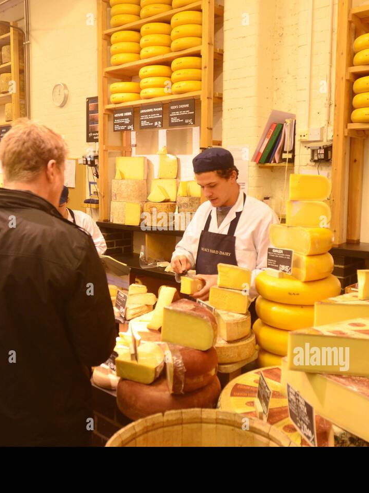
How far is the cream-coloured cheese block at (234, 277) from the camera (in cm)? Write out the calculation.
Endpoints: (217, 278), (251, 278)
Actual span ≈ 14.1 cm
Span in pixels = 251 - 217 = 34 px
Focal length ≈ 450 px
Distance = focal length × actual span / span in pixels = 450 × 14.1 / 34 = 186.6 cm
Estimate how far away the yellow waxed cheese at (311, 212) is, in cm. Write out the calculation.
Endpoints: (286, 213), (331, 214)
Actual span ≈ 20.8 cm
Span in pixels = √((331 - 286)² + (214 - 213)²) = 45 px
Distance = focal length × actual span / span in pixels = 450 × 20.8 / 45 = 208.0 cm
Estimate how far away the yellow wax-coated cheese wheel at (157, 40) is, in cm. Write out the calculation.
Endpoints: (139, 41), (170, 40)
Actual span ≈ 29.1 cm
Span in pixels = √((170 - 139)² + (41 - 40)²) = 31 px
Distance = focal length × actual span / span in pixels = 450 × 29.1 / 31 = 422.4 cm
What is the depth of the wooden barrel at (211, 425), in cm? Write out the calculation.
Endpoints: (106, 443), (293, 443)
Actual span ≈ 40.1 cm
Span in pixels = 293 - 106 = 187 px
Distance = focal length × actual span / span in pixels = 450 × 40.1 / 187 = 96.5 cm
